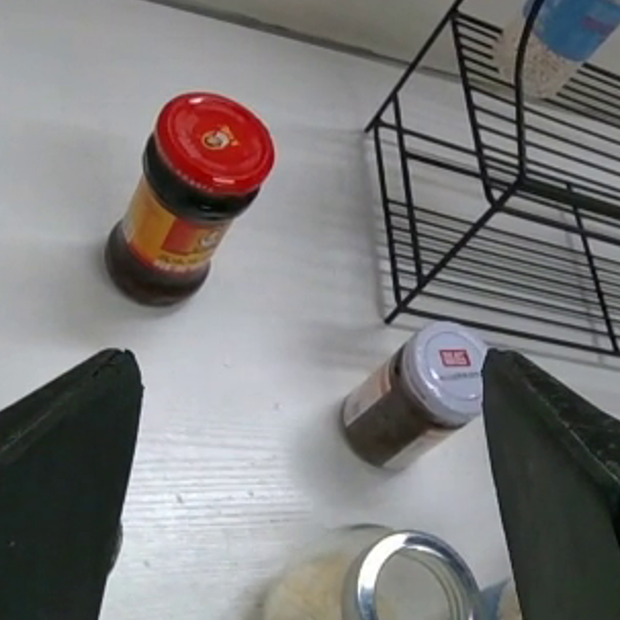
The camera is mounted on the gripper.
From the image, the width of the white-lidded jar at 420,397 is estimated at 5 centimeters.
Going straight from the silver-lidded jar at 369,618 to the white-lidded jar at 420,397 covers 13 centimeters.
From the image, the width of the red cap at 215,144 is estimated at 6 centimeters.
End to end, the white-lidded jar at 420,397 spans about 11 centimeters.
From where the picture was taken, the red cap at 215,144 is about 42 centimeters away.
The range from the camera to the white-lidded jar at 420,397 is 45 centimeters.
